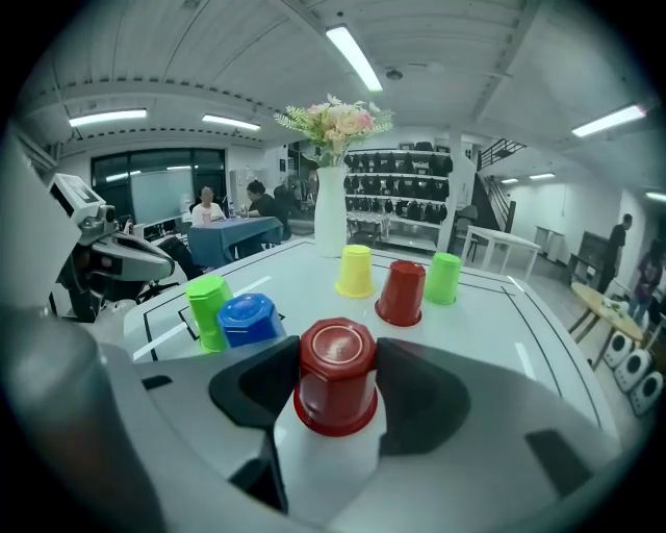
[INFO] range offset the surface at [423, 131] behind the surface at [367, 395]: 2.534 meters
[INFO] Distance (the surface at [406, 211], the upside-down red cup near [336, 392]): 3.125 meters
[INFO] line length the surface at [271, 376] to the surface at [333, 400]: 0.043 meters
